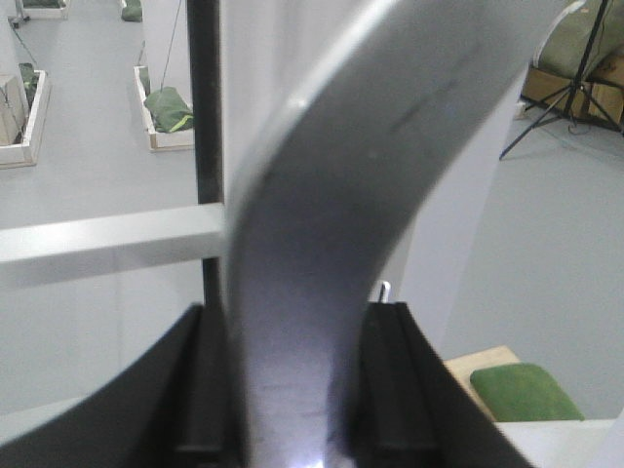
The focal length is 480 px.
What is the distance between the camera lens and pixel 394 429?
0.075 metres

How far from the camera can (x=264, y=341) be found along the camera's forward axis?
3.07 inches

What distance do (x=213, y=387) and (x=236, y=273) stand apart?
0.098 feet

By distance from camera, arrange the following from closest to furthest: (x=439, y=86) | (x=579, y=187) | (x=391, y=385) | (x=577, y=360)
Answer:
(x=439, y=86)
(x=391, y=385)
(x=577, y=360)
(x=579, y=187)

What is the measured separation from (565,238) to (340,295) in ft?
6.627

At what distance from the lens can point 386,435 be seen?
0.074 metres

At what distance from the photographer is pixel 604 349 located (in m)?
1.356

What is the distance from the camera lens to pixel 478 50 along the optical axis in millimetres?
62

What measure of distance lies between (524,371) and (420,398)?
138.3 cm

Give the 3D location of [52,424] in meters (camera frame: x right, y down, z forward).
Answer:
(-0.036, 0.031, 0.071)

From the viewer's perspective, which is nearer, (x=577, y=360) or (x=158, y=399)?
(x=158, y=399)

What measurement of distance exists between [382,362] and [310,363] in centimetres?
1.5

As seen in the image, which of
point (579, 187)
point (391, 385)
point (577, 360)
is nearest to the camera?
point (391, 385)

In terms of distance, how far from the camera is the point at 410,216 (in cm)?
7.1

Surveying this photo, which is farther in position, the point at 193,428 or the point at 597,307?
the point at 597,307

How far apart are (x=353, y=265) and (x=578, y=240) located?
2032 millimetres

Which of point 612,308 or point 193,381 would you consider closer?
point 193,381

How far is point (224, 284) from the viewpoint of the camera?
3.04 inches

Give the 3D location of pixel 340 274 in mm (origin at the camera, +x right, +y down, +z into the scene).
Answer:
(6, 9, 73)

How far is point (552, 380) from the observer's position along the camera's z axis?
1.264 metres

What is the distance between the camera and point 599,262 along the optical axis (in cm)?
170.3

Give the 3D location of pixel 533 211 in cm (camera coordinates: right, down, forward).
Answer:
(96.8, -0.6, 201.0)

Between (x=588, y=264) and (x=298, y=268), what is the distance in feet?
6.275
